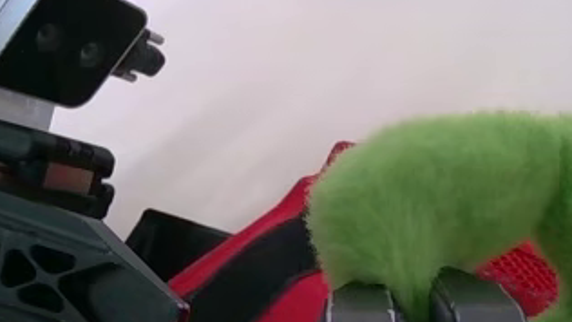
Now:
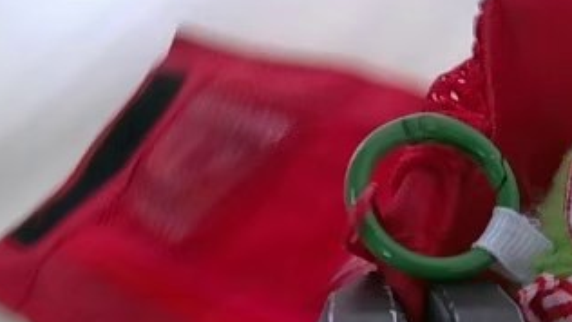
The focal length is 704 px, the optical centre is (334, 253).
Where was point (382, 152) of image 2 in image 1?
moved
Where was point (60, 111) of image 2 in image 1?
hidden
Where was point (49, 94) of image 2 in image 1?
hidden
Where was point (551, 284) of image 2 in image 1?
moved
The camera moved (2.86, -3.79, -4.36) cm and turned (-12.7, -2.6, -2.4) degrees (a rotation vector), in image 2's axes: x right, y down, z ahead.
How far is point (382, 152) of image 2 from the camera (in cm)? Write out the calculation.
Match in image 1: it moved, so can't triangulate
Depth ≈ 9.3 cm
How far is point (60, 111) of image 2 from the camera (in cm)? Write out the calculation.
Match in image 1: hidden, so can't triangulate
Depth ≈ 40.4 cm
